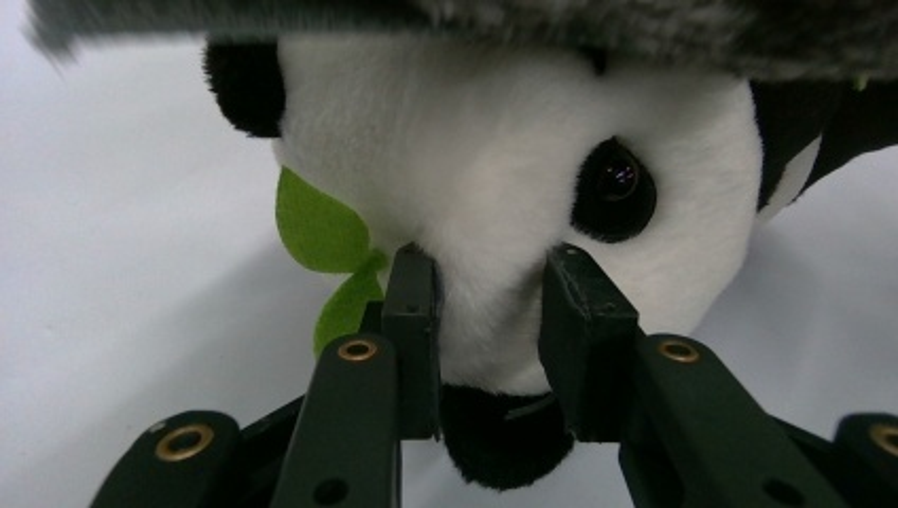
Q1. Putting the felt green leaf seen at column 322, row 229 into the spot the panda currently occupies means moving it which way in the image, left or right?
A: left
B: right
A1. B

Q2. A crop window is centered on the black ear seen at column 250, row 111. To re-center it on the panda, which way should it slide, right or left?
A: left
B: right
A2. B

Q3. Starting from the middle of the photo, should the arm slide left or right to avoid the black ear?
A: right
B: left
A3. A

